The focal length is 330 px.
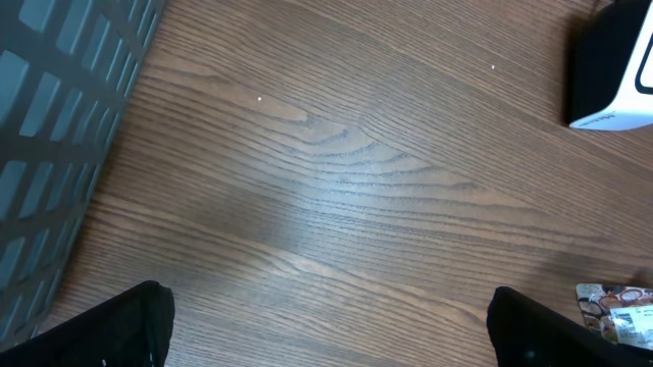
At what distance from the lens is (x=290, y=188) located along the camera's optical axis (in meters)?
0.293

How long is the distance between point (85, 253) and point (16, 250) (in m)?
0.119

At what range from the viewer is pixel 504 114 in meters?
0.343

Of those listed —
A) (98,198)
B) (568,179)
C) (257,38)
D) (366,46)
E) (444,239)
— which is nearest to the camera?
(98,198)

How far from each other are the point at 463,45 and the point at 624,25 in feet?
0.444

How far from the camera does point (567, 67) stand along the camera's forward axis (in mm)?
360

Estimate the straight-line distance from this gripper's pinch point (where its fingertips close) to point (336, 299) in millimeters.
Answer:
221

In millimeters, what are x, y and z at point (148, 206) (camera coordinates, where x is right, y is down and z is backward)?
(-145, 18, -267)

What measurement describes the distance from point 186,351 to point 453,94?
33.9cm

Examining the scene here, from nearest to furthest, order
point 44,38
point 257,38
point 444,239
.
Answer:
1. point 44,38
2. point 257,38
3. point 444,239

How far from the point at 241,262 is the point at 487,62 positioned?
0.310m

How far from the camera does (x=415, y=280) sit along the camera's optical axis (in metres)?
0.322

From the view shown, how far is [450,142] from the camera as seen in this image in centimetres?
32.8

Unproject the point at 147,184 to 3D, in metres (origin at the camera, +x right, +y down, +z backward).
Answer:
(-0.146, 0.000, -0.267)

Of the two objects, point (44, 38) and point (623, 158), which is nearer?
point (44, 38)

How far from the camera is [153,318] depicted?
0.089m

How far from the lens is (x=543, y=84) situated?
35.3 centimetres

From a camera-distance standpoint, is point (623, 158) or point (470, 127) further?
point (623, 158)

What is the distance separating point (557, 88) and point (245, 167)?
34.1 centimetres

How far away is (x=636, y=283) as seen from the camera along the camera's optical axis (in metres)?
0.387

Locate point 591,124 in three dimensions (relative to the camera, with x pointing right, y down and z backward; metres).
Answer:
(0.277, -0.062, -0.345)

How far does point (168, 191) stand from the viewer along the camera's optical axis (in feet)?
0.887

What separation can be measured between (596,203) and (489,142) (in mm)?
156

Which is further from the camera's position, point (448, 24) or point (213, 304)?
point (448, 24)

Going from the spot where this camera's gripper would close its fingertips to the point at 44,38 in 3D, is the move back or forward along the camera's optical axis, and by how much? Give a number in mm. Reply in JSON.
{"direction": "forward", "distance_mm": 21}

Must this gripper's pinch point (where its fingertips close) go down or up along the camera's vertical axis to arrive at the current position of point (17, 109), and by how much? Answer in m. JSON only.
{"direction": "up", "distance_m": 0.060}

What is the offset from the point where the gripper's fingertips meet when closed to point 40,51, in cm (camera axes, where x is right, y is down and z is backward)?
(-10.1, -8.1, -2.1)
